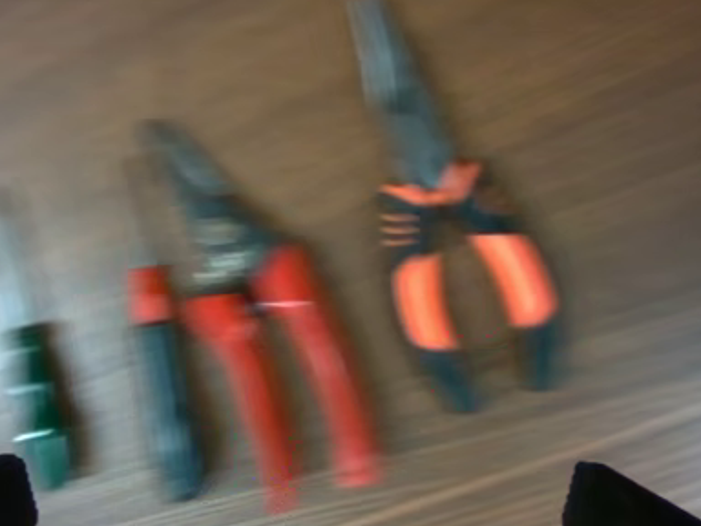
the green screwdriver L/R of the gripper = left
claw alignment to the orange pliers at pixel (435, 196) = 0.050 m to the right, 0.005 m up
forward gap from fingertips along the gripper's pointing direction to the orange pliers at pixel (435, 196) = 0.140 m
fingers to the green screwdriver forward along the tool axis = 0.146 m
